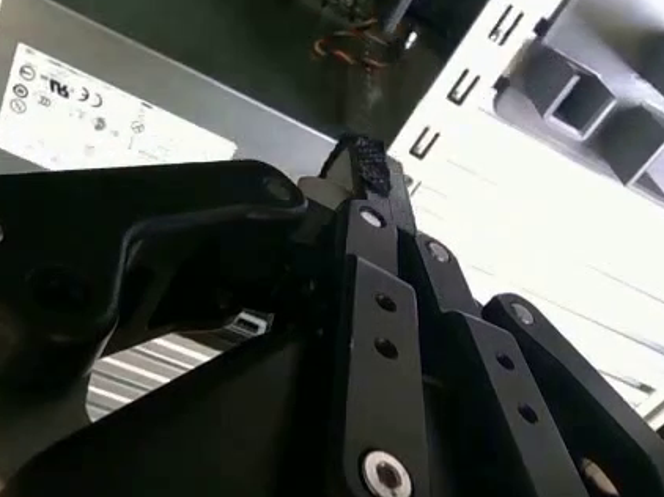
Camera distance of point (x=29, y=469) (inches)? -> Somewhere near 2.2 in.
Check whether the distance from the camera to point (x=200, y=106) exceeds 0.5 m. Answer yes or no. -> no
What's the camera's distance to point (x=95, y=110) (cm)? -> Roughly 21.2 cm from the viewpoint.
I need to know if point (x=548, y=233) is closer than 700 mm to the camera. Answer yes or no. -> yes
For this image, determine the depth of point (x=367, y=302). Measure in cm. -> Roughly 9.0 cm.
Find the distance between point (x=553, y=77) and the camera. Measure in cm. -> The camera is 33.3 cm from point (x=553, y=77).
